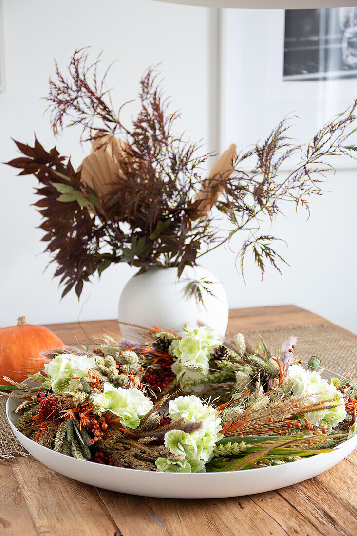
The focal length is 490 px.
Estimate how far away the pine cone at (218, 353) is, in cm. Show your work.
Endpoints: (210, 354), (229, 354)
True size ≈ 2.9 cm
Size in the image = 229 − 210 = 19 px
Depth = focal length × true size ÷ size in the image = 490 × 2.9 ÷ 19 = 74.8 cm
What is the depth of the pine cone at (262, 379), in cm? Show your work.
Endpoints: (264, 368), (264, 391)
True size ≈ 3.2 cm
Size in the image = 391 − 368 = 23 px
Depth = focal length × true size ÷ size in the image = 490 × 3.2 ÷ 23 = 68.2 cm
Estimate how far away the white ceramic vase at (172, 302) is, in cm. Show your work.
Endpoints: (118, 302), (228, 304)
True size ≈ 21.6 cm
Size in the image = √((228 − 118)² + (304 − 302)²) = 110 px
Depth = focal length × true size ÷ size in the image = 490 × 21.6 ÷ 110 = 96.2 cm
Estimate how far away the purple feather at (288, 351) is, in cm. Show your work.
Endpoints: (294, 336), (286, 369)
True size ≈ 5.0 cm
Size in the image = √((294 − 286)² + (369 − 336)²) = 34 px
Depth = focal length × true size ÷ size in the image = 490 × 5.0 ÷ 34 = 72.1 cm
